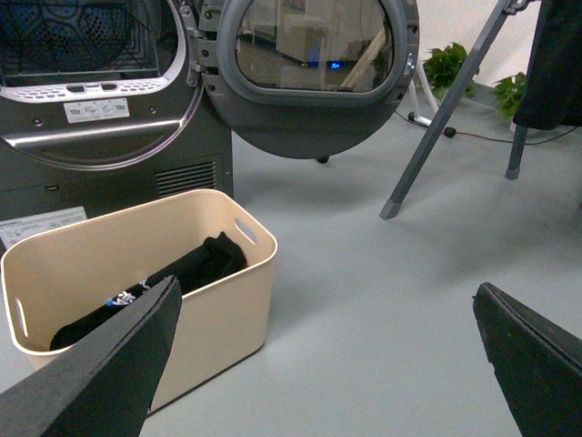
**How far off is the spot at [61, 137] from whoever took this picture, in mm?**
Looks like 769 millimetres.

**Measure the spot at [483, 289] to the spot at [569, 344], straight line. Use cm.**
Roughly 2.5 centimetres in a straight line.

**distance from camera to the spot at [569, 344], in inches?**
About 2.9 inches from the camera.

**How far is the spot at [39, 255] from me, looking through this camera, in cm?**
Depth: 58.4 centimetres.

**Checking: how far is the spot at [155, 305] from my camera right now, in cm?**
That's 8.5 centimetres.

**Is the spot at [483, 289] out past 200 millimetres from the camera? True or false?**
False

